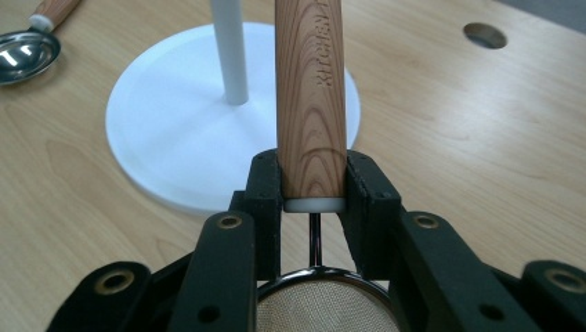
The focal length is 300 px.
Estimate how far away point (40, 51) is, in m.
0.269
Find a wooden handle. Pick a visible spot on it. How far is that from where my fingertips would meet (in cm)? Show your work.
Where the fingertips would meet: at (316, 183), depth ≈ 11.2 cm
Wooden handle: at (308, 18), depth ≈ 9.5 cm
Forward = object depth - fingertip depth = 9.5 - 11.2 = -1.7 cm
Right of the fingertips ≈ -0.4 cm
Down from the fingertips ≈ -5.3 cm
Straight-line distance = sqrt(forward^2 + right^2 + down^2) = sqrt((-1.7)^2 + (-0.4)^2 + (-5.3)^2) = 5.6 cm
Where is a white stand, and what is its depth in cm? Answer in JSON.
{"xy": [185, 139], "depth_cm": 22.9}
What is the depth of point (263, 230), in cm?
7.7
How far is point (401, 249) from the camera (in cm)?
7.1
